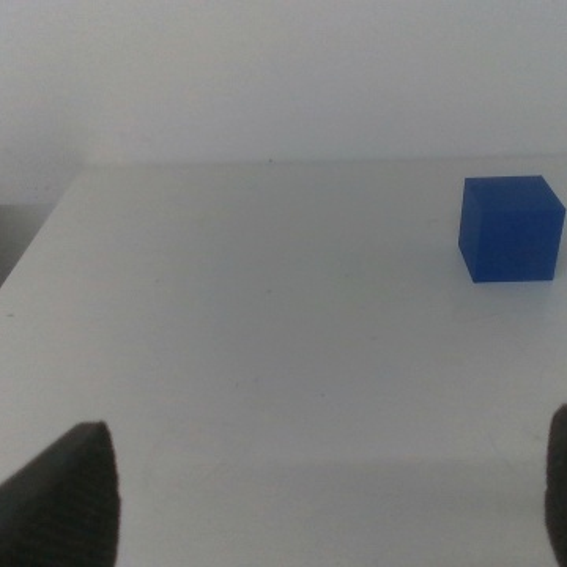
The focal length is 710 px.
Compared with the jaws, the blue cube near 512,207 is off to the right.
Counting only the direction the gripper points, the blue cube near 512,207 is ahead of the jaw tips by 32.2 centimeters.
